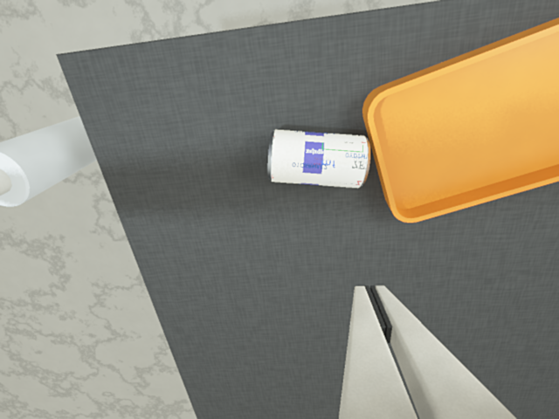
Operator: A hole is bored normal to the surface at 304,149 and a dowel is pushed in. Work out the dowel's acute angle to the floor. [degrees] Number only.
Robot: 54
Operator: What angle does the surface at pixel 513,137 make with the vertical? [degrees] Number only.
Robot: 90
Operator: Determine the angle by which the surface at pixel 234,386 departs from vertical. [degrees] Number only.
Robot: 90
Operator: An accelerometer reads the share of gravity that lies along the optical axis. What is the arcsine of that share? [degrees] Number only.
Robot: 63
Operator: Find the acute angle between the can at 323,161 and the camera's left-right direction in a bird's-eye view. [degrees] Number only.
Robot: 3
